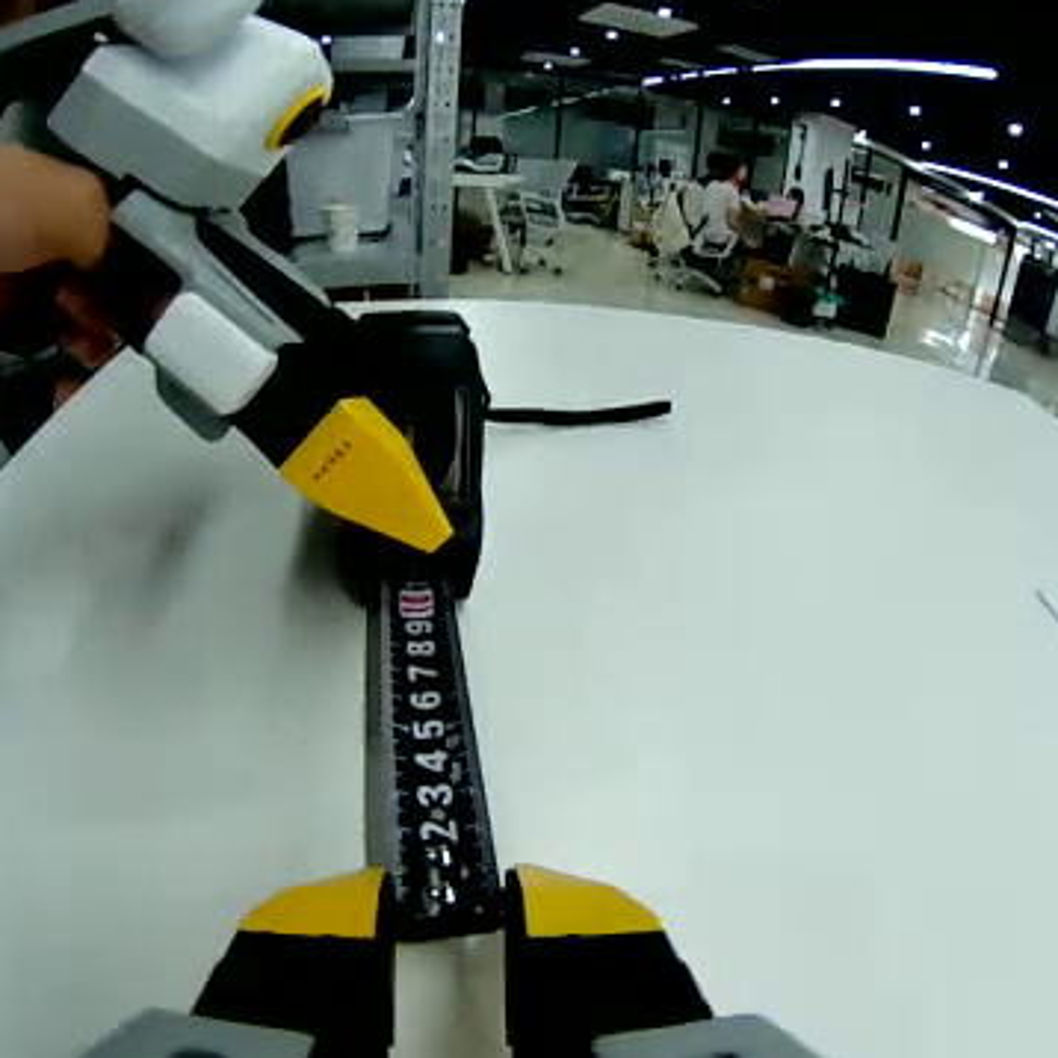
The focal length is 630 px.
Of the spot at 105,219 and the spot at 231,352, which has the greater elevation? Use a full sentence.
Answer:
The one that's higher is the spot at 105,219.
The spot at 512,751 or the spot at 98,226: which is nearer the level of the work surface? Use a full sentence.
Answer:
Of the spot at 512,751 and the spot at 98,226, the spot at 512,751 is lower.
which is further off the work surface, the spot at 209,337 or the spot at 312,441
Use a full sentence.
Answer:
Of the spot at 209,337 and the spot at 312,441, the spot at 209,337 is higher.
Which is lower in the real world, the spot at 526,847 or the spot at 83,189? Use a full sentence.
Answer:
The one that's lower is the spot at 526,847.
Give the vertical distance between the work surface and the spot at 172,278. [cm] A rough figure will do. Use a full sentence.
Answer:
Measured up from the work surface, the spot at 172,278 is at 11 centimeters.
